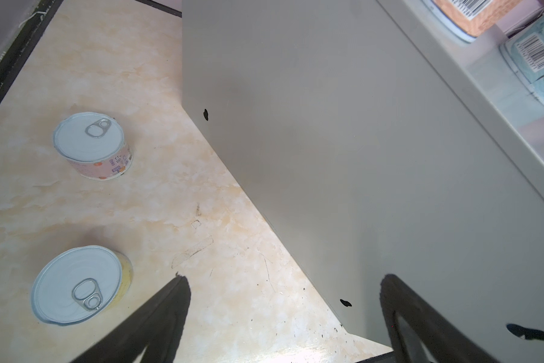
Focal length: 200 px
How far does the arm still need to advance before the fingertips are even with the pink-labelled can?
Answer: ~20.6 cm
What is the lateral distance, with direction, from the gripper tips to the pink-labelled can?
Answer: Left 26.1 cm
